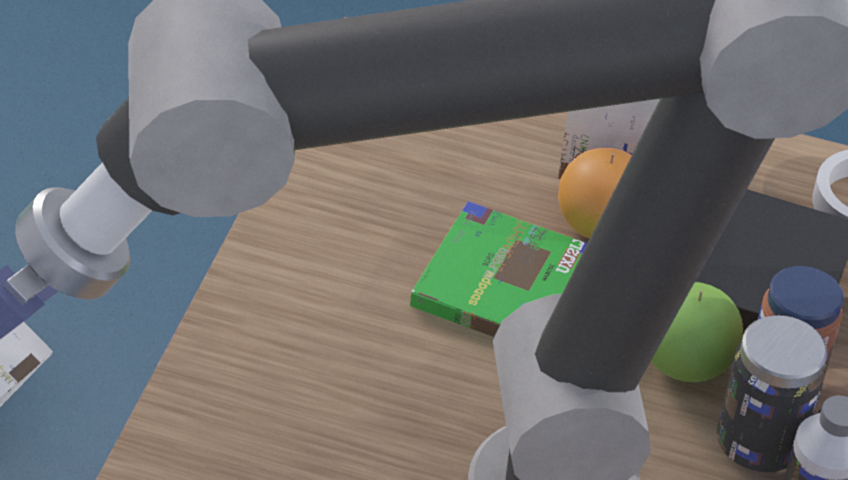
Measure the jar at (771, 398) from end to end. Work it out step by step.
Real span ≈ 12.8 cm
Edge pixels: (754, 469), (791, 318)
Span in the image = √((791 - 754)² + (469 - 318)²) = 155 px
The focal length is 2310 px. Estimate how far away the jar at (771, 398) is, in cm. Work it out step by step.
Depth = focal length · real span / span in the image = 2310 · 12.8 / 155 = 190.8 cm
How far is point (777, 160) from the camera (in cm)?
209.9
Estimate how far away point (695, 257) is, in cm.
155.7
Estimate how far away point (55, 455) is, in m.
2.929
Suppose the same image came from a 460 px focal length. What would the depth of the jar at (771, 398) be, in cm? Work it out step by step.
Depth = focal length · real span / span in the image = 460 · 12.8 / 155 = 38.0 cm
